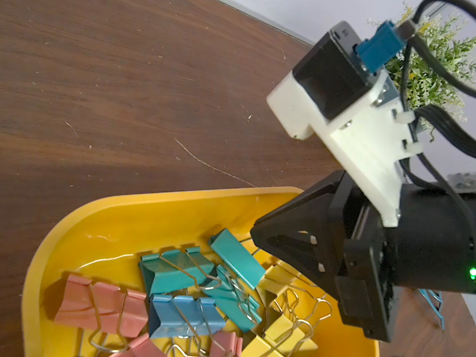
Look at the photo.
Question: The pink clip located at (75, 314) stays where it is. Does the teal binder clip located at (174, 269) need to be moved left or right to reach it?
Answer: left

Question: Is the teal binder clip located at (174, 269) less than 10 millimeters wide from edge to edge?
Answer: no

